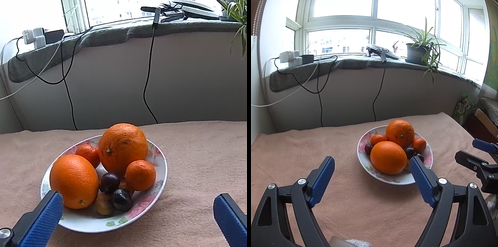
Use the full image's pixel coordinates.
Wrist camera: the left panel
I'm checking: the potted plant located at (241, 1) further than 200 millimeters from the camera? Yes
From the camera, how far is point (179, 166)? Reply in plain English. Its depth is about 272 millimeters.
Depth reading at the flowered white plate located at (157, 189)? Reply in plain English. Maybe 210 millimeters.
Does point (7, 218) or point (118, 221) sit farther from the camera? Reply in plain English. Probably point (7, 218).
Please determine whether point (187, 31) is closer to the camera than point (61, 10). Yes
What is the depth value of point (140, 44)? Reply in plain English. Around 437 millimeters.
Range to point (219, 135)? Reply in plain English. Depth: 315 millimeters.
